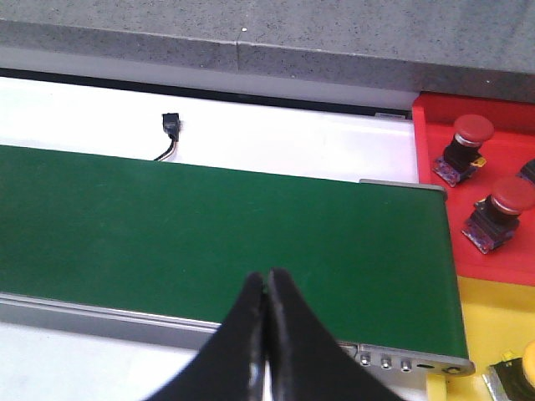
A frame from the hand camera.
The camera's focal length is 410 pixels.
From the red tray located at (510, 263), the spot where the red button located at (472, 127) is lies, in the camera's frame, 31 millimeters left, 133 millimeters up and 11 millimeters forward.
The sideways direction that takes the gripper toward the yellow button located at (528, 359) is right.
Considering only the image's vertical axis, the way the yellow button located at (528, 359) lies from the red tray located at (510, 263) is down.
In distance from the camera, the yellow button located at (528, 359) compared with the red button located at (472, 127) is closer.
